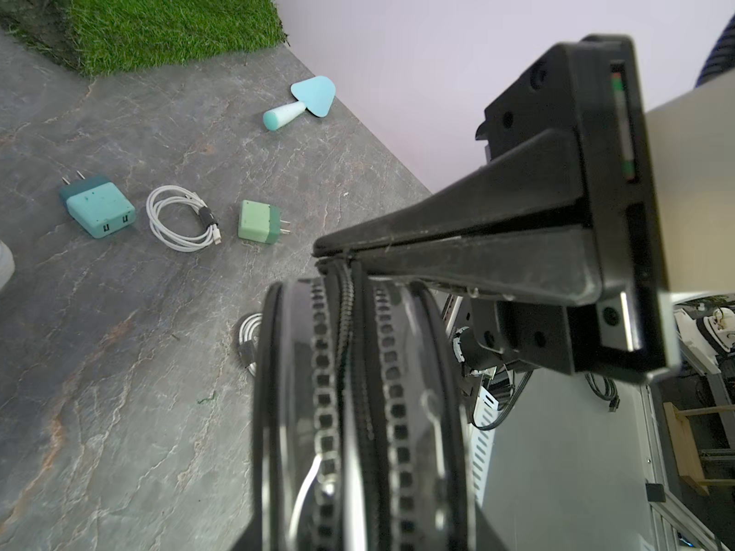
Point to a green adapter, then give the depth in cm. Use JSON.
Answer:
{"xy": [259, 226], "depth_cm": 36.6}

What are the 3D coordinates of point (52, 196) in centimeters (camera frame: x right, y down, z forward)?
(-30.4, -7.1, 29.0)

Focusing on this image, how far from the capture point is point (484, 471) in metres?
0.421

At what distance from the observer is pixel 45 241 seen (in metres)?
0.273

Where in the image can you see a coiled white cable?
(183,224)

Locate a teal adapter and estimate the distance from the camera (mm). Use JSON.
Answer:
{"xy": [98, 210], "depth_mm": 283}

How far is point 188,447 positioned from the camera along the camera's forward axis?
0.267 m

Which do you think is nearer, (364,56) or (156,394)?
(156,394)

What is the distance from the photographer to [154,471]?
250mm

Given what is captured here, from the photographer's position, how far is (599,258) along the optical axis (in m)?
0.072

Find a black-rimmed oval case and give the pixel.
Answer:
(359,405)

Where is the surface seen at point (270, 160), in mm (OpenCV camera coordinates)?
(-143, -160, 454)

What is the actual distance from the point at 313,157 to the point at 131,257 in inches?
11.82

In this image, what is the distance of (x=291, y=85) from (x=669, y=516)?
0.992 meters

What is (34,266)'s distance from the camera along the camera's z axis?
0.859 ft

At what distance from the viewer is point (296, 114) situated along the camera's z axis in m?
0.507

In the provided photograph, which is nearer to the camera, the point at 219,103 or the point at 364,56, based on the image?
the point at 219,103

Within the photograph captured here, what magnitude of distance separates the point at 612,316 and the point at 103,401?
33.9 centimetres

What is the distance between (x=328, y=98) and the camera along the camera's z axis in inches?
22.54

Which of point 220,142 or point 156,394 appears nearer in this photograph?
point 156,394

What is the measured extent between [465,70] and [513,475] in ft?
1.992
